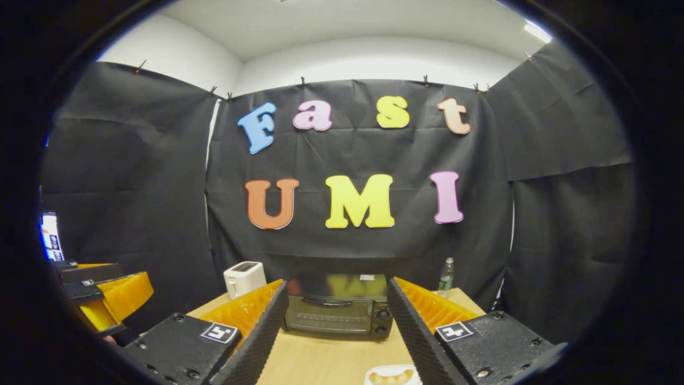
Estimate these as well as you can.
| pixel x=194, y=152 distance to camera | 35.7 in |
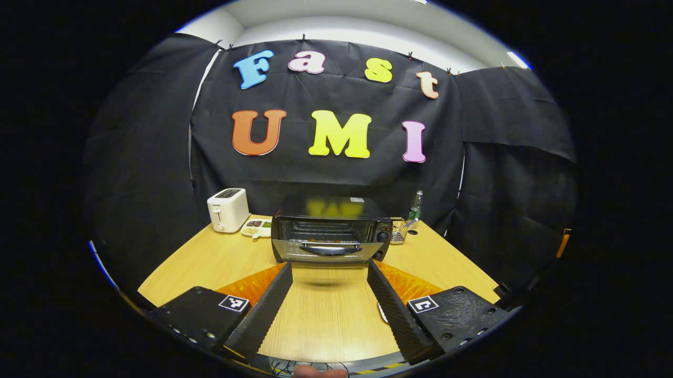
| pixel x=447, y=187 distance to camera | 36.3 in |
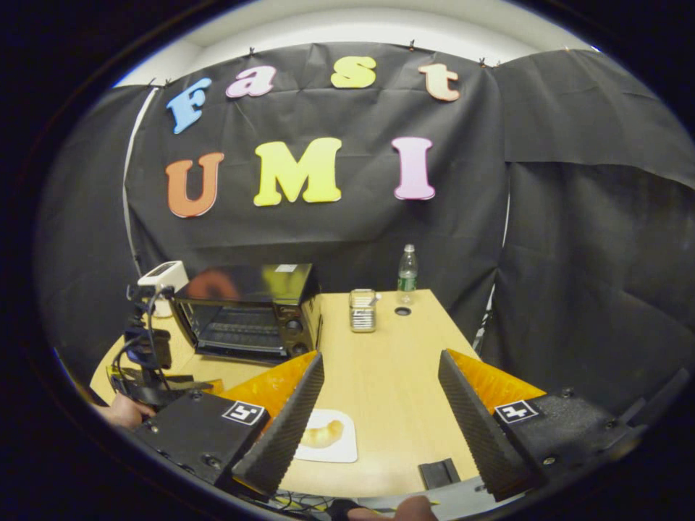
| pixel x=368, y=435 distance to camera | 12.2 in |
